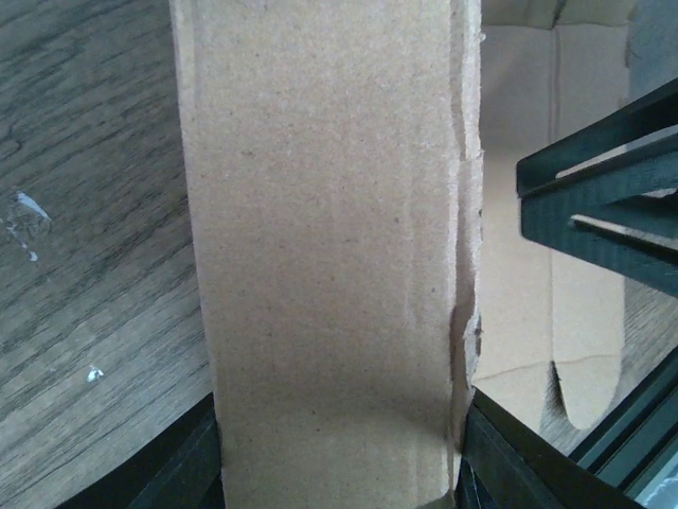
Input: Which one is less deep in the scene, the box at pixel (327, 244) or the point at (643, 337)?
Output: box at pixel (327, 244)
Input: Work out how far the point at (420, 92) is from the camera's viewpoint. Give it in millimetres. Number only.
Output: 65
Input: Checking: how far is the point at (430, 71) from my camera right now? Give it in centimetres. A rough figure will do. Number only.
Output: 6
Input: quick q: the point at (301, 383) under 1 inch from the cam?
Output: No.
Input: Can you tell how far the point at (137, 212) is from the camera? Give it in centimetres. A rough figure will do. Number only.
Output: 15
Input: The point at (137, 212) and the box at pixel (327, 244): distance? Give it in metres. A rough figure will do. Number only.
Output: 0.11
